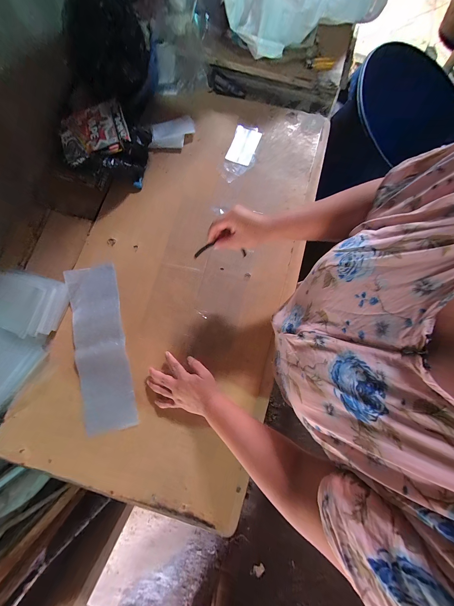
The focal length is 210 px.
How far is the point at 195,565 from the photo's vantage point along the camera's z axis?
121.9 cm

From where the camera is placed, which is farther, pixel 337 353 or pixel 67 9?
pixel 67 9

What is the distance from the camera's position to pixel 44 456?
0.434m

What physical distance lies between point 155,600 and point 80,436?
1.544 metres

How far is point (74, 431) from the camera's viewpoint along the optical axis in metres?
0.447

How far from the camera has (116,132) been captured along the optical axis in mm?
508

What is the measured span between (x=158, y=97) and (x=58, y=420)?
2.912ft

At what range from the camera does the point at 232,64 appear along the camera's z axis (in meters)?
0.618

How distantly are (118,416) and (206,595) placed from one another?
1.469 m

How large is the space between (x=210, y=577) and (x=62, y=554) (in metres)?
0.812

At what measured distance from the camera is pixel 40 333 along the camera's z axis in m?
0.463

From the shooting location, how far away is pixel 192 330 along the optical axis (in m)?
0.487

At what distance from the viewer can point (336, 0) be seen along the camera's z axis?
0.523 m

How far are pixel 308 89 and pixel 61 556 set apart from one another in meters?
2.343

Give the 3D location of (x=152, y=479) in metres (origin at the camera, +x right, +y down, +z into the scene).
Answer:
(-0.147, 0.347, 0.419)

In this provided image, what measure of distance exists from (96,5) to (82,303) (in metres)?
0.623

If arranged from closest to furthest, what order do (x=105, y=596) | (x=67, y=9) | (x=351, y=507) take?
(x=351, y=507) → (x=67, y=9) → (x=105, y=596)

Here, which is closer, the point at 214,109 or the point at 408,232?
the point at 408,232

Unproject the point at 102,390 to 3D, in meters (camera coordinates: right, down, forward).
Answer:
(-0.271, 0.188, 0.462)

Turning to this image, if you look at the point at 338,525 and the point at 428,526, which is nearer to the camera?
the point at 428,526

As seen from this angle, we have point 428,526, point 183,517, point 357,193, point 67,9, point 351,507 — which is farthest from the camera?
point 67,9

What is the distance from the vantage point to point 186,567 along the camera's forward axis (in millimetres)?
1219

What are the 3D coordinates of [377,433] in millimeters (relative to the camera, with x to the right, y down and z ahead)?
(134, 116, 189)
